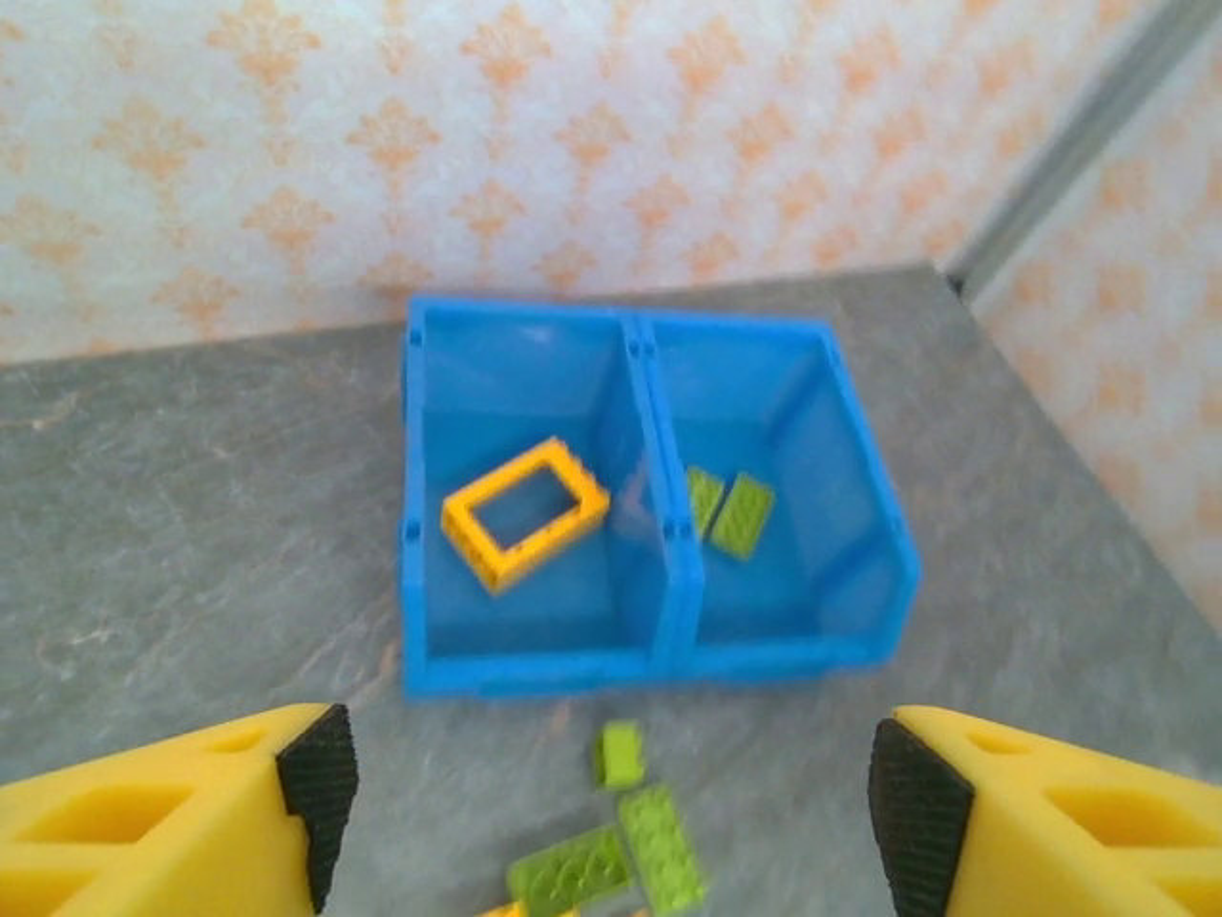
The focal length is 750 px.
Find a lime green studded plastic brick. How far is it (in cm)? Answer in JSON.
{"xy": [669, 868], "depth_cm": 42.8}
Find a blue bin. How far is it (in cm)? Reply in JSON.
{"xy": [503, 377], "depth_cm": 54.8}
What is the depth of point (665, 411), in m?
0.478
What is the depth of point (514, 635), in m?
0.490
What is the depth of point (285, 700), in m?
0.440
